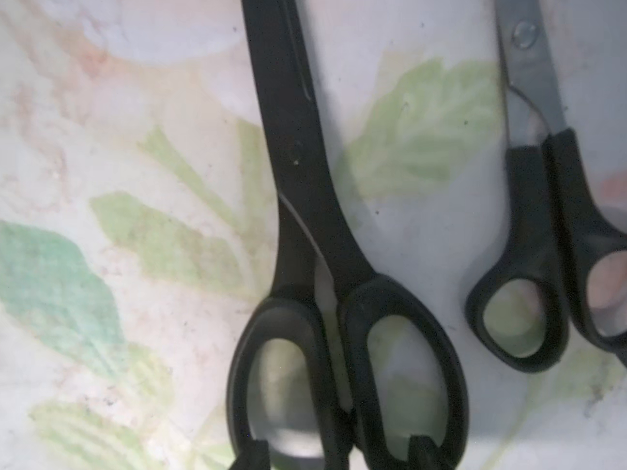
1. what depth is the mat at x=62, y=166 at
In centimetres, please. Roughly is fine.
10cm
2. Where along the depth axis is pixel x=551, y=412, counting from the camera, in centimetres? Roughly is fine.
10cm
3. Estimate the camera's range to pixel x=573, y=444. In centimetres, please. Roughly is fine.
10cm
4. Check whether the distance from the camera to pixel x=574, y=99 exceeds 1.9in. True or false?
true
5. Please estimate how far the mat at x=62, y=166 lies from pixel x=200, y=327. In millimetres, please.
57mm
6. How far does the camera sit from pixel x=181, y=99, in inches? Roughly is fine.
4in
